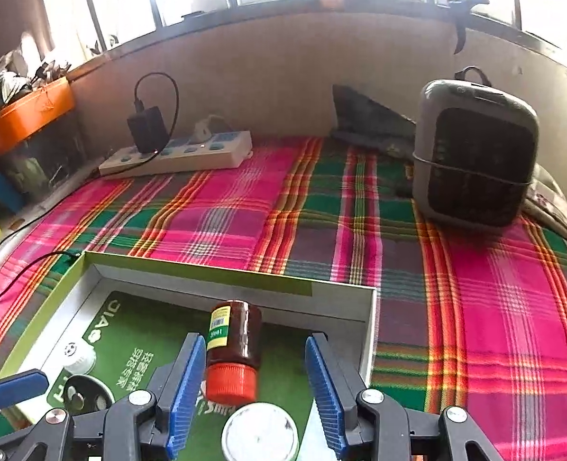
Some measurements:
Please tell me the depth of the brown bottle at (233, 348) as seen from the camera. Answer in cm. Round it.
14 centimetres

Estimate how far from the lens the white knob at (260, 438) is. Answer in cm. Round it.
10 centimetres

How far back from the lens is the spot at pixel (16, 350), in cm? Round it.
14 centimetres

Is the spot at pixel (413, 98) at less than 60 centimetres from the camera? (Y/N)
Y

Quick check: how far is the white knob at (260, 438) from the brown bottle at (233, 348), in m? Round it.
0.05 metres

